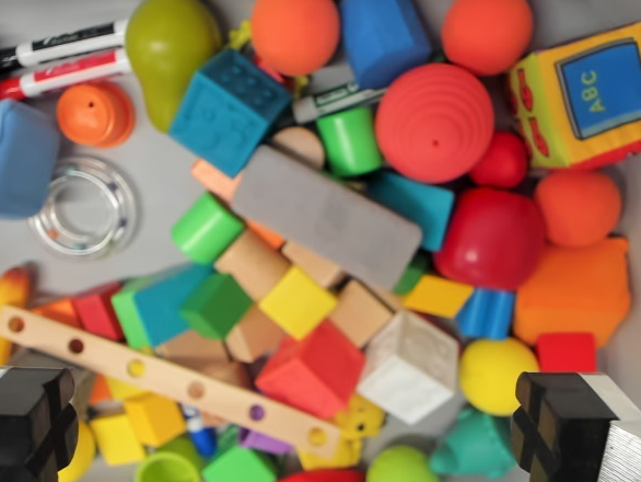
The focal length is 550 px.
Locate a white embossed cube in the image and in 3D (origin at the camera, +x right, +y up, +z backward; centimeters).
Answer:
(408,367), at (6.5, -9.3, -40.7)

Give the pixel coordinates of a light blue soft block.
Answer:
(6, 159)

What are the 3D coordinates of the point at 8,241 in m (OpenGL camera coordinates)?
(-0.255, 0.000, -0.456)

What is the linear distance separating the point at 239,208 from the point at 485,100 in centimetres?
18.1

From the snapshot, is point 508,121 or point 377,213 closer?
point 377,213

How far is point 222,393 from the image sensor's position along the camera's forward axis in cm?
43.2

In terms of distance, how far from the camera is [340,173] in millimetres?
408

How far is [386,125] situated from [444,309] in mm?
150

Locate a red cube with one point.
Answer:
[312, 371]

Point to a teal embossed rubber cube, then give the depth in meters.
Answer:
[226,108], 0.353 meters

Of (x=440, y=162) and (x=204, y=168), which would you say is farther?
(x=204, y=168)

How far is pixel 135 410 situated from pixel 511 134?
14.43 inches

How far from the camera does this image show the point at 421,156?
36.5 cm

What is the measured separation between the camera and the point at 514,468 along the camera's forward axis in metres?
0.493

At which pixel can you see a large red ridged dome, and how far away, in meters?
(434, 123), 0.357 meters

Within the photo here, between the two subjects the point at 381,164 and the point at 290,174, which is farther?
the point at 381,164

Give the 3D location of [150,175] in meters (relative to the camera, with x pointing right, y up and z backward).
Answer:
(-0.136, 0.052, -0.443)

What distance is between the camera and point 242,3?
40.4cm

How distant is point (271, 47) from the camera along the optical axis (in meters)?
0.360

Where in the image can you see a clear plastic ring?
(82, 205)

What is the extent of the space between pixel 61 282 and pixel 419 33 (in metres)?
0.344

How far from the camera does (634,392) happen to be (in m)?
0.451

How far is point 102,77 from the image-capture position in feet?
1.349
